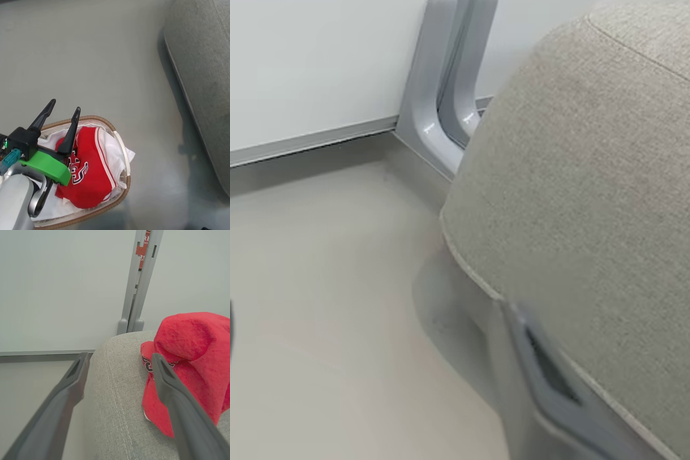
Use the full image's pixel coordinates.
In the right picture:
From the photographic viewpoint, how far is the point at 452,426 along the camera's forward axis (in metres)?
0.565

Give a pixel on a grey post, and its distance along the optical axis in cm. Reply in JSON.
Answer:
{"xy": [458, 30], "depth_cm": 77.7}

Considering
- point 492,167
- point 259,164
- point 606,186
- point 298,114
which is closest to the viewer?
point 606,186

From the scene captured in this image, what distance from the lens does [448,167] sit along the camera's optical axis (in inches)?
30.13

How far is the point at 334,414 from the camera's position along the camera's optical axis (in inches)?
20.96

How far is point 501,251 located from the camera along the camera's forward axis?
20.51 inches

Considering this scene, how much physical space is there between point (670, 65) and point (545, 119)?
8.4 centimetres

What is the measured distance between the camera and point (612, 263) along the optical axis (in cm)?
45.7

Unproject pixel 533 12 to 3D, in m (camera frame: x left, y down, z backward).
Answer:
(-0.091, -0.278, -0.874)

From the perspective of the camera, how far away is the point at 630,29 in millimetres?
469

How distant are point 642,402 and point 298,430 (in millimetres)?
267

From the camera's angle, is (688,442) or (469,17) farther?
(469,17)

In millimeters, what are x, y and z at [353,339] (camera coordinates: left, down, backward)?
(102, 106, -603)

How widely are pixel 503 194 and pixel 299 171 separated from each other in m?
0.361

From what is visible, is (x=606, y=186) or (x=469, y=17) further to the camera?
(x=469, y=17)

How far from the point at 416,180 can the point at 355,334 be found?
28.9cm

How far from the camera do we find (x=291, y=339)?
0.579 meters

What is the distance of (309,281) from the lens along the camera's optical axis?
2.108ft
